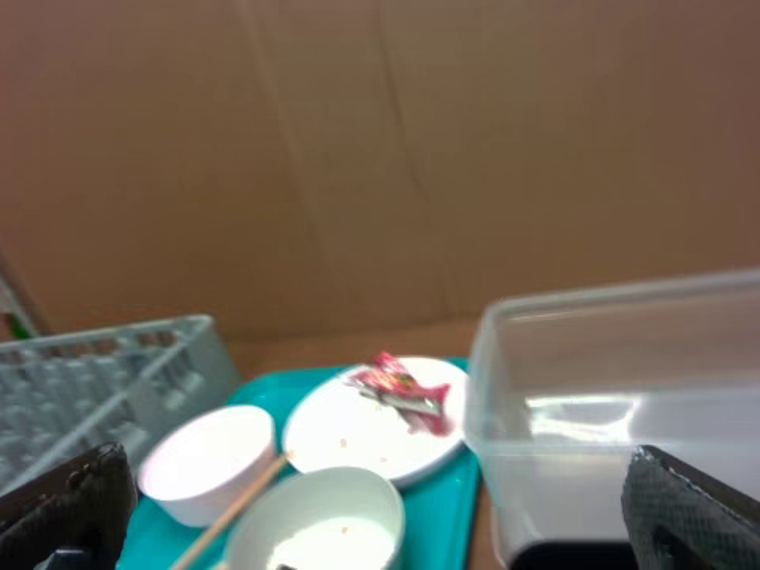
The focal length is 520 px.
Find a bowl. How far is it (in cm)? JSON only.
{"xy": [212, 456], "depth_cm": 49.8}
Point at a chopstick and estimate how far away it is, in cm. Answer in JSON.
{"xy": [209, 532], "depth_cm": 40.0}
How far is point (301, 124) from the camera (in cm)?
61.5
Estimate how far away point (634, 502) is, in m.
0.092
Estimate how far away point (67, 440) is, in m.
0.431
